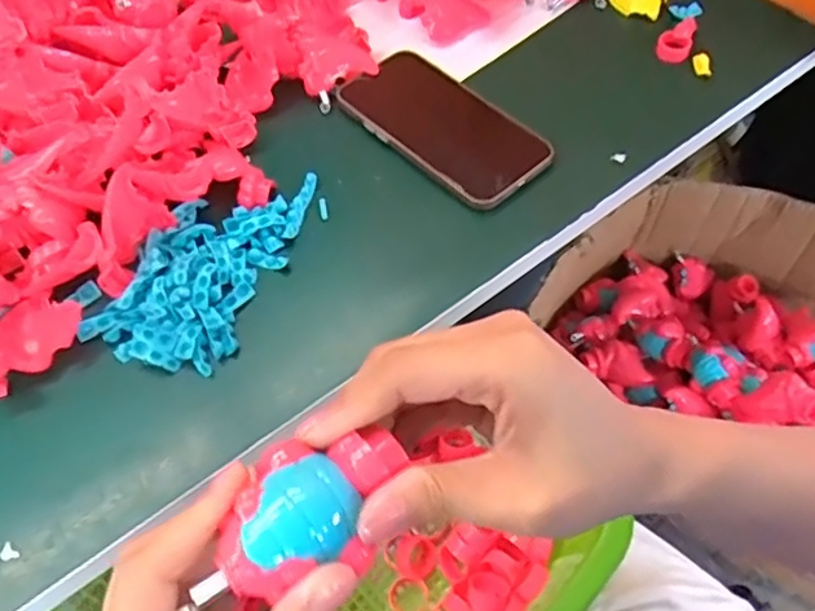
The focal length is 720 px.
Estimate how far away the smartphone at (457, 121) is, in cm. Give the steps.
Edge pixels: (360, 76), (517, 191)
True size parallel to the image plane ≈ 14.1 cm
Size in pixels = sqrt((517 - 360)^2 + (191 - 76)^2) = 195 px
Distance = focal length * true size / size in pixels = 720 * 14.1 / 195 = 52.1 cm
